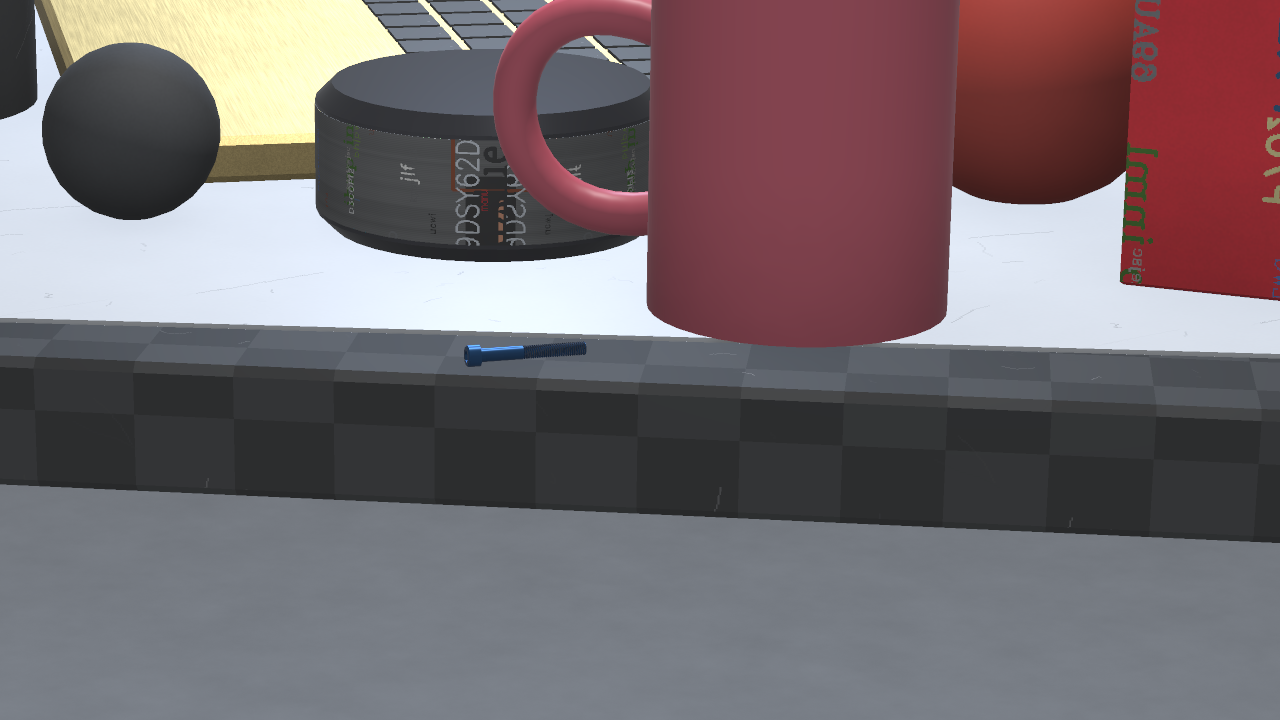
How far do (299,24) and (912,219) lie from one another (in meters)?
0.32

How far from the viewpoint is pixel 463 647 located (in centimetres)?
250.7

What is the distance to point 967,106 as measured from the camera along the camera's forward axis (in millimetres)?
856

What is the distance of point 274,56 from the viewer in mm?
989

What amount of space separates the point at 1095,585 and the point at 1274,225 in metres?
1.87

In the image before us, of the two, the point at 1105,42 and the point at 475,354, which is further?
the point at 1105,42

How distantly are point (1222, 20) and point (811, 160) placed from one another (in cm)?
10.8

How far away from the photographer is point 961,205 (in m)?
0.89

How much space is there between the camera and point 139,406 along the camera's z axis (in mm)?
747

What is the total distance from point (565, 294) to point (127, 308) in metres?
0.10

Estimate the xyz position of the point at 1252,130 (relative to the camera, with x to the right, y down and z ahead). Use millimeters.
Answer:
(138, -52, 794)

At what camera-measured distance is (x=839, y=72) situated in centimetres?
74.4

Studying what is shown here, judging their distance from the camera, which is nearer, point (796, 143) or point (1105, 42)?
point (796, 143)

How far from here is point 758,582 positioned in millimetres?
2645

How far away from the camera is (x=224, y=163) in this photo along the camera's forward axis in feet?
2.93

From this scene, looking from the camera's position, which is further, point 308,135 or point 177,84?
point 308,135

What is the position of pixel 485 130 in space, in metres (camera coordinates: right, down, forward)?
(-0.036, -0.053, 0.813)

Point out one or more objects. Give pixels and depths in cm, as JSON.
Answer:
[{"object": "mug", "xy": [768, 160], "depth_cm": 75.0}, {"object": "bolt", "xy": [520, 352], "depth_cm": 74.7}]
